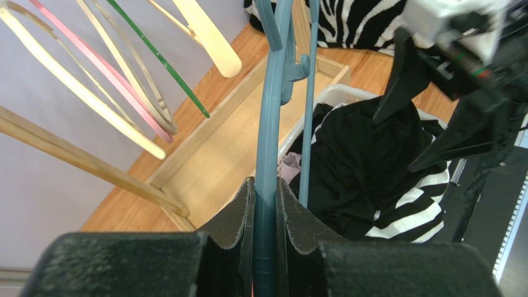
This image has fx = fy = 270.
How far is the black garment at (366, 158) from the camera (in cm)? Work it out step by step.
Actual size: about 18.5 cm
Edge pixels: (329, 113), (399, 198)
Size in pixels = sqrt((399 - 329)^2 + (198 - 113)^2) = 110 px
Distance from the camera = focal length * actual size / size in pixels = 270 * 18.5 / 110 = 45.4 cm
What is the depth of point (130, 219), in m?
0.713
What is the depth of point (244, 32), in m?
0.935
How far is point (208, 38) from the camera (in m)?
0.281
